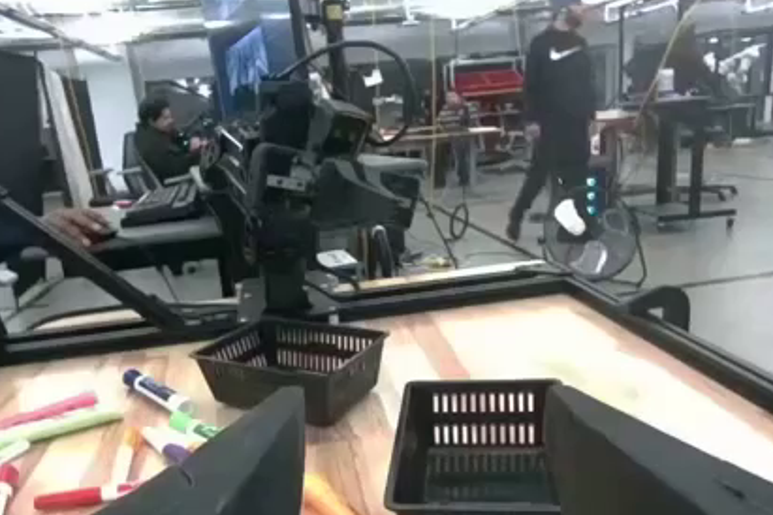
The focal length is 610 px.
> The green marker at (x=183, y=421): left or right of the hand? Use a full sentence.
Compared with the jaws, the green marker at (x=183, y=421) is off to the left.
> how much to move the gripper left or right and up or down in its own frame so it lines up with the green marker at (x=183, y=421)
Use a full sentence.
To line the gripper up with the green marker at (x=183, y=421) in its own frame, it should move 0.166 meters to the left and 0.218 meters down.
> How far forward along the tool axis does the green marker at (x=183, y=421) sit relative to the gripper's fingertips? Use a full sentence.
The fingertips would come level with the green marker at (x=183, y=421) after a forward move of 0.350 meters.
